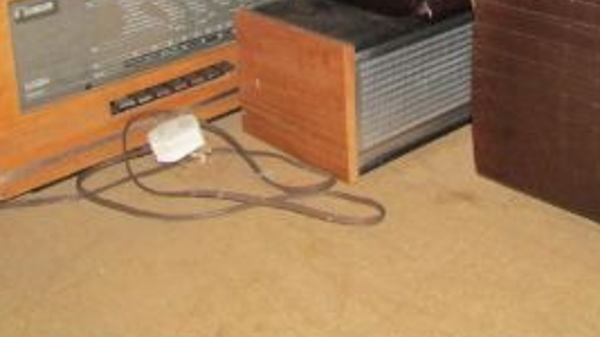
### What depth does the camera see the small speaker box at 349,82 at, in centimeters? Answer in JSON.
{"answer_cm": 130.3}

